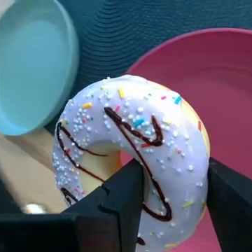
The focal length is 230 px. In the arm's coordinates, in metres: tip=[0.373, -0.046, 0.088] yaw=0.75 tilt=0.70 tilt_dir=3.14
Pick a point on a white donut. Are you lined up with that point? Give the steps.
White donut: at (132, 151)
Where the gripper would land if lowered vertically: (174, 165)
Gap right in the picture ≈ -0.006 m
Gap up in the picture ≈ 0.007 m
Picture right, in the arm's axes = (cos(yaw), sin(yaw)) = (cos(0.75), sin(0.75)) = (0.732, 0.682)
Picture up, in the arm's axes = (-sin(yaw), cos(yaw)) = (-0.682, 0.732)
Move = gap right × picture right + gap up × picture up = -0.006 × (0.732, 0.682) + 0.007 × (-0.682, 0.732) = (-0.009, 0.001) m
Goal = tip + move = (0.373, -0.046) + (-0.009, 0.001) = (0.364, -0.045) m
Distance to move = √((-0.009)² + 0.001²) = 0.009 m
Lined up (within 0.02 m)? 0.009 < 0.02, so yes
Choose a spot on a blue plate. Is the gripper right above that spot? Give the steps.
Blue plate: at (31, 70)
Where the gripper would land if lowered vertically: (174, 165)
Gap right in the picture ≈ -0.265 m
Gap up in the picture ≈ 0.121 m
Picture right, in the arm's axes = (cos(yaw), sin(yaw)) = (cos(0.75), sin(0.75)) = (0.732, 0.682)
Picture up, in the arm's axes = (-sin(yaw), cos(yaw)) = (-0.682, 0.732)
Move = gap right × picture right + gap up × picture up = -0.265 × (0.732, 0.682) + 0.121 × (-0.682, 0.732) = (-0.277, -0.092) m
Goal = tip + move = (0.373, -0.046) + (-0.277, -0.092) = (0.096, -0.138) m
Distance to move = √((-0.277)² + (-0.092)²) = 0.292 m
Lined up (within 0.02 m)? 0.292 ≥ 0.02, so no
